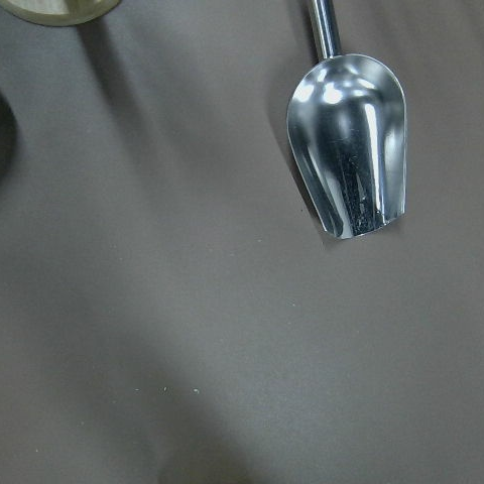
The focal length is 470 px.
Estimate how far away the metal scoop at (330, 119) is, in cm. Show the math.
Real size ≈ 9.4 cm
Edge pixels: (287, 119), (405, 119)
Size in pixels = 405 - 287 = 118 px
Distance from the camera = focal length · real size / size in pixels = 470 · 9.4 / 118 = 37.4 cm
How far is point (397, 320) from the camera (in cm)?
40.9
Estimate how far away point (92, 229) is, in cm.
40.1
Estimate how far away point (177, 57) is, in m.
0.40
